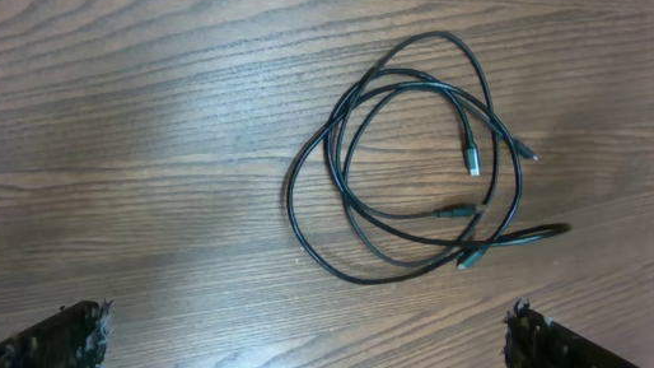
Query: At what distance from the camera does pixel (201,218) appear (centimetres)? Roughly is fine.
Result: 32 cm or so.
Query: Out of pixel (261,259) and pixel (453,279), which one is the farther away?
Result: Pixel (453,279) is the farther one.
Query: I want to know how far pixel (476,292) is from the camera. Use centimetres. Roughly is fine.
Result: Estimated at 42 cm.
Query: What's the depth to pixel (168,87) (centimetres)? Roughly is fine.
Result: About 30 cm.
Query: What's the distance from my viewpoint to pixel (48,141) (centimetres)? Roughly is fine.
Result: 27 cm or so.
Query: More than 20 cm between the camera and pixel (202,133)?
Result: Yes
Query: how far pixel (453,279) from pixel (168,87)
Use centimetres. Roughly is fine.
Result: Just about 31 cm.
